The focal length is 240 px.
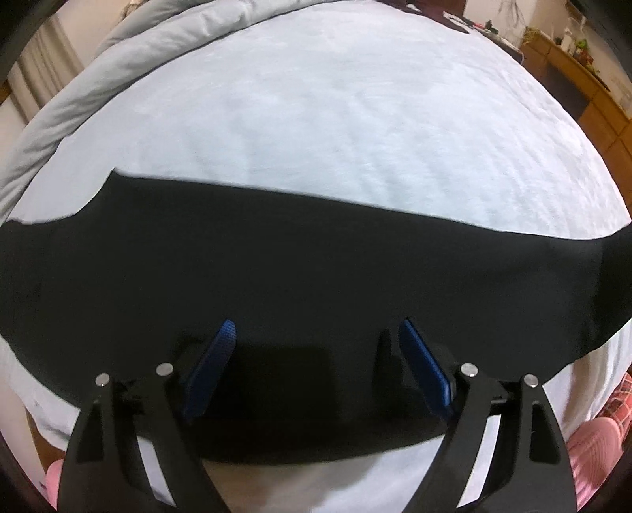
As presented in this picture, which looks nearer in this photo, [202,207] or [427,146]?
[202,207]

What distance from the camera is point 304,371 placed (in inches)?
5.19

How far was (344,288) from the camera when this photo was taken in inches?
6.15

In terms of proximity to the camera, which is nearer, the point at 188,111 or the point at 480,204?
the point at 480,204

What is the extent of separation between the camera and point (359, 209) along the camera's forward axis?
7.36 inches

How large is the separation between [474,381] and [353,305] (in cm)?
9.4

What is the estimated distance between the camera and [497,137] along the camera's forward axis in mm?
256

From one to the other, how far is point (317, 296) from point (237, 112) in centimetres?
26.0

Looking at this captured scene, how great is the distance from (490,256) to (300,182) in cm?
18.3

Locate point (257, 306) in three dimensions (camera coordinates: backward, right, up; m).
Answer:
(-0.145, -0.036, -0.026)

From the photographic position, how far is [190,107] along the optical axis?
269mm

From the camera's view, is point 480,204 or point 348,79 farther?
point 348,79

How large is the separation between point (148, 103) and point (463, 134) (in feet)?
1.714

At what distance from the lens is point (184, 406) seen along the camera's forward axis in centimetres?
6.1

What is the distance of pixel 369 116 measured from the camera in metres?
0.252

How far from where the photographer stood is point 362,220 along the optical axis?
7.14 inches

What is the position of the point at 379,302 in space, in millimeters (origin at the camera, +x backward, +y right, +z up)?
(-153, 42, -24)

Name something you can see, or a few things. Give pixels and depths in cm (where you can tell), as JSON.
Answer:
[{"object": "pink sleeve", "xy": [591, 446]}, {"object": "pale blue bed", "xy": [335, 118], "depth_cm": 24.9}, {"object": "rolled grey duvet", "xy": [79, 91]}]
